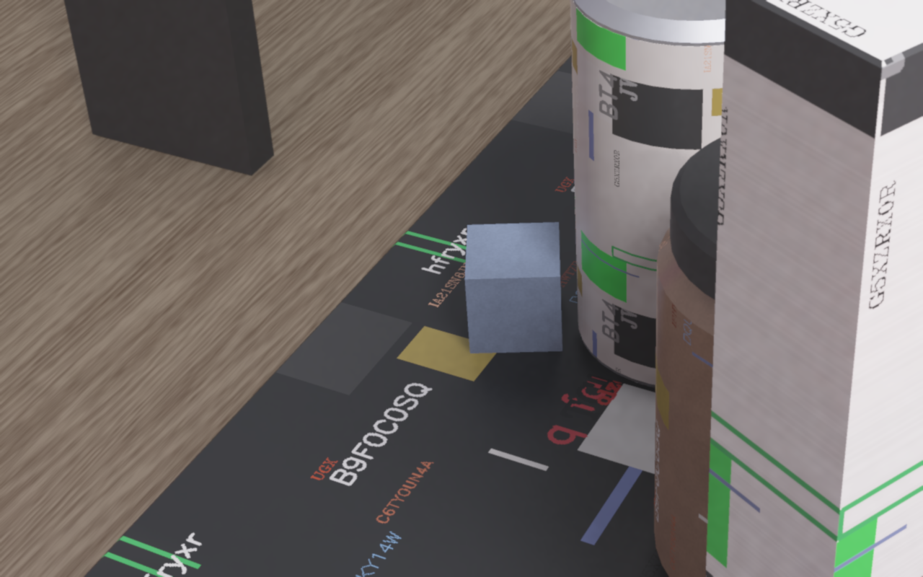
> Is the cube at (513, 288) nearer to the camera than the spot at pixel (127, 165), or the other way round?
The nearer one is the cube at (513, 288).
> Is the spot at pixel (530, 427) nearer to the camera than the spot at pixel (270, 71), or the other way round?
The nearer one is the spot at pixel (530, 427).
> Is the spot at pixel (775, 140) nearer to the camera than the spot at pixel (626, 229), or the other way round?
The nearer one is the spot at pixel (775, 140).
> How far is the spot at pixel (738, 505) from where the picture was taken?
About 354 millimeters from the camera.
